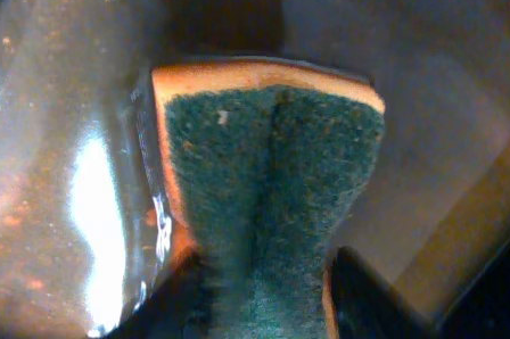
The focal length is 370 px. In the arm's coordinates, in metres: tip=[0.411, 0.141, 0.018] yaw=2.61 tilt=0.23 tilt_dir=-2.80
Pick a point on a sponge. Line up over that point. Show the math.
Sponge: pixel (297, 183)
Going straight down, the gripper lands at: (265, 265)
Error right in the image ≈ 0.005 m
Error up in the image ≈ 0.026 m
Image right, in the arm's axes = (cos(yaw), sin(yaw)) = (cos(2.61), sin(2.61)) = (-0.862, 0.507)
Image up, in the arm's axes = (-sin(yaw), cos(yaw)) = (-0.507, -0.862)
Move = error right × image right + error up × image up = 0.005 × (-0.862, 0.507) + 0.026 × (-0.507, -0.862) = (-0.017, -0.020) m
New position = tip + move = (0.411, 0.141) + (-0.017, -0.020) = (0.394, 0.121) m
Distance to move = √((-0.017)² + (-0.020)²) = 0.026 m
Already lined up (within 0.02 m)? 0.026 ≥ 0.02, so no
